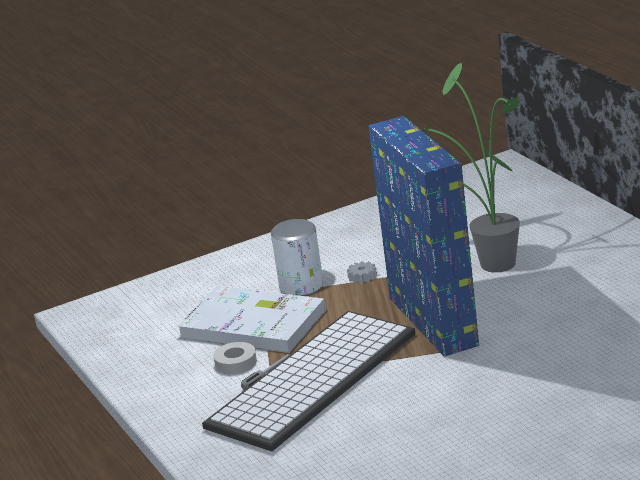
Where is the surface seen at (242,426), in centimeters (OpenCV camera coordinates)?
(-11.1, 26.8, 245.9)

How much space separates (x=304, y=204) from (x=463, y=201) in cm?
207.2

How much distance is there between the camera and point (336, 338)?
2.647m

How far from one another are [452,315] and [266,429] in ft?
1.109

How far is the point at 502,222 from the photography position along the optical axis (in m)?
2.800

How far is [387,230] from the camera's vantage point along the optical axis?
2684 mm

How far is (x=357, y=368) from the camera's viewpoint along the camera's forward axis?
2.563m

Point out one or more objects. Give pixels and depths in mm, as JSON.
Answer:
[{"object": "gear", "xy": [362, 272], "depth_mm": 2829}, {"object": "box", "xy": [425, 234], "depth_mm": 2517}]

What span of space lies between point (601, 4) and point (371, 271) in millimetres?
3033

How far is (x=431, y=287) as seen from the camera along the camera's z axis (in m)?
2.556

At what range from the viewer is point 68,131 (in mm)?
5220

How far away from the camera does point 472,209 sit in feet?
9.922

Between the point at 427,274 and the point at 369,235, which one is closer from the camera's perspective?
the point at 427,274

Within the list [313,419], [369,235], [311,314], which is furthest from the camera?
[369,235]

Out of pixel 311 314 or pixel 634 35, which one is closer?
pixel 311 314

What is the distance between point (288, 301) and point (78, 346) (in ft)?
1.136

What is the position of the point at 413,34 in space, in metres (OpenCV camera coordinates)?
(0.305, -0.671, 5.595)

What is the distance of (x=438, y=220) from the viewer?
2.490m
